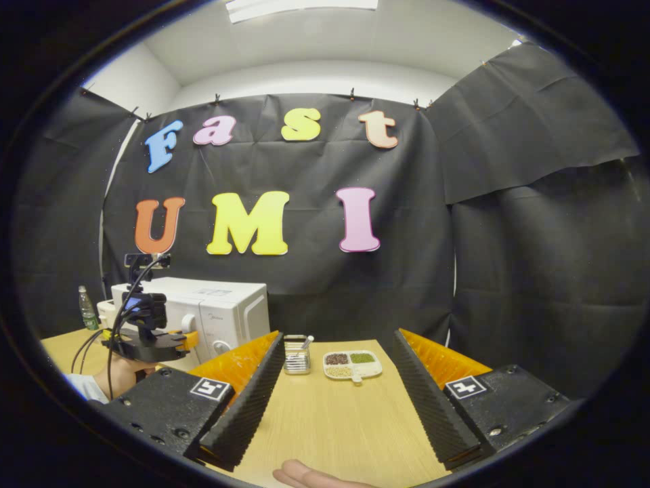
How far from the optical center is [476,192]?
2.274 feet

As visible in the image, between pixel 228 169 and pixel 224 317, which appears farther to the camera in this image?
pixel 228 169

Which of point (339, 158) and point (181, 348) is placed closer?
point (181, 348)

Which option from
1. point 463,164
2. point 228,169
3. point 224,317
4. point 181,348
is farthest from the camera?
point 228,169

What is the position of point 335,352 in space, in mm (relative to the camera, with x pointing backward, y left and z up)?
(-599, -31, -384)

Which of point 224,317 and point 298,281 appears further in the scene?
point 298,281

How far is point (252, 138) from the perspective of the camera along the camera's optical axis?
0.91 meters

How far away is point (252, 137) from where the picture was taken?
0.91 metres

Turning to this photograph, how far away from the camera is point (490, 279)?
2.042 ft

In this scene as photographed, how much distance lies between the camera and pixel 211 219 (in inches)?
33.77

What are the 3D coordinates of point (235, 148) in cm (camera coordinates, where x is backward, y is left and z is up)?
(-89.7, 43.8, 52.9)

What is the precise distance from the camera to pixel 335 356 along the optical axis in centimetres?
57.1

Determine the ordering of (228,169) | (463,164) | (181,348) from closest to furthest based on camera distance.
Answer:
(181,348)
(463,164)
(228,169)

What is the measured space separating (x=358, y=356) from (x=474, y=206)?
0.78 metres

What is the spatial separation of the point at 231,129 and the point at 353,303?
113.1 centimetres

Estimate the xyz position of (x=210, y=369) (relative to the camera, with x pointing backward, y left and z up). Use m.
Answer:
(-0.082, 0.061, -0.073)

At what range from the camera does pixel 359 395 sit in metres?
0.37

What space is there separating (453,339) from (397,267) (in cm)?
48.3

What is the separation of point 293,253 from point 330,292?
0.751ft

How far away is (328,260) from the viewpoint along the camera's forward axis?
849 millimetres

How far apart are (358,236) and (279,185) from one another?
0.42 metres

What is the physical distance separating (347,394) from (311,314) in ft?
1.52

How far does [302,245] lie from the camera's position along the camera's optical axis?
2.811 feet
